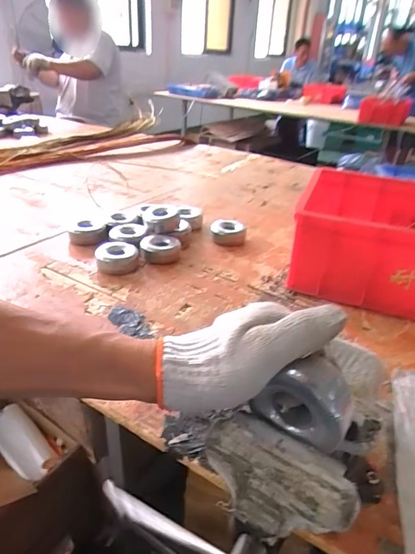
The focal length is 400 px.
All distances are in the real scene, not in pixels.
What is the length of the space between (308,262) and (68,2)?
1657 millimetres

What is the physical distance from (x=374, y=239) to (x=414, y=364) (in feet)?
0.592

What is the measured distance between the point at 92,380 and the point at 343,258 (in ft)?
1.492

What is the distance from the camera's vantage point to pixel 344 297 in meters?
0.658

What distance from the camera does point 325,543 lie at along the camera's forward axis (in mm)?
349

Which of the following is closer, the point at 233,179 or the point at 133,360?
the point at 133,360

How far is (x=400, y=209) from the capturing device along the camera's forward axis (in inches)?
32.00

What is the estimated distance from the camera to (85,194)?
1.078 m

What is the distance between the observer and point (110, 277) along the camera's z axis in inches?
27.50

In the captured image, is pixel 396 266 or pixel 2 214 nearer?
pixel 396 266

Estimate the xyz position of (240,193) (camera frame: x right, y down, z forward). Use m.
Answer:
(0.093, -0.234, 1.127)

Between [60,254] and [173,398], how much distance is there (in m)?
0.560

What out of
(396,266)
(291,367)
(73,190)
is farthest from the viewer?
(73,190)

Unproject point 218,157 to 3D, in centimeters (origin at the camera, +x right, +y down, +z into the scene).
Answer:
(4.0, -43.7, 147.3)

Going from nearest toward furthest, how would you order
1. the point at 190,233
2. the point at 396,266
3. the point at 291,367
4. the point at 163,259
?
the point at 291,367
the point at 396,266
the point at 163,259
the point at 190,233

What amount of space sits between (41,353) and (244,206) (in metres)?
0.817

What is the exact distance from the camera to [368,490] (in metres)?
0.380

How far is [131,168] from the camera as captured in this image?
1.319 m

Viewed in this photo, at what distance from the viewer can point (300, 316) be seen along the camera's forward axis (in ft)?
0.906

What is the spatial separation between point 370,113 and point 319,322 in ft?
8.598

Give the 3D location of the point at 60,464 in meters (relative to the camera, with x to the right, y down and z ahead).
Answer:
(-0.317, 0.405, 0.872)

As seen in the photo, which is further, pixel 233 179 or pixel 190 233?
pixel 233 179

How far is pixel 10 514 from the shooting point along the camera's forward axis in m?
0.785
